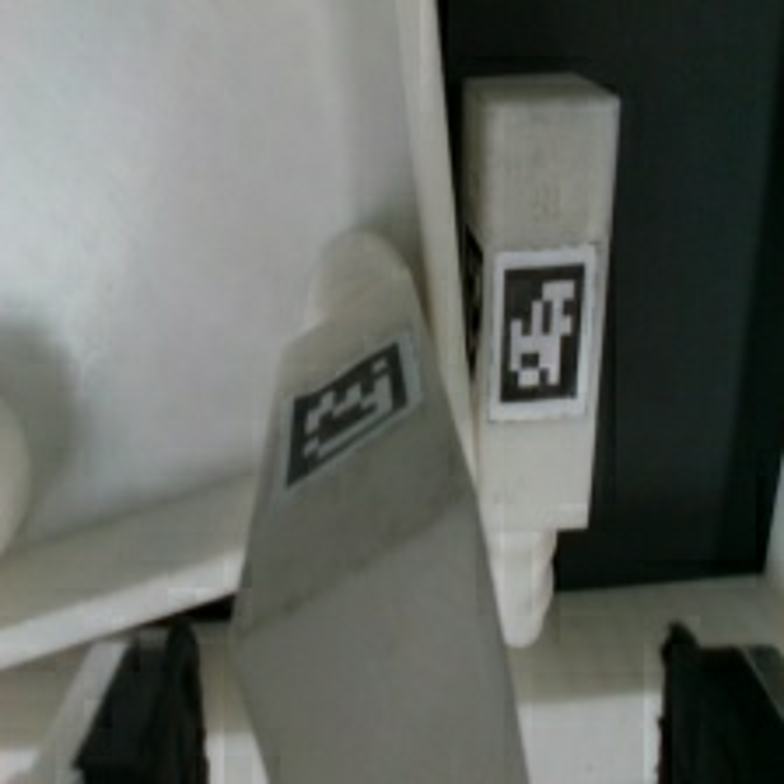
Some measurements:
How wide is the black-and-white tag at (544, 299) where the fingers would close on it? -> Maybe 0.9 inches.
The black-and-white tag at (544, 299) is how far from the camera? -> That's 5.3 inches.
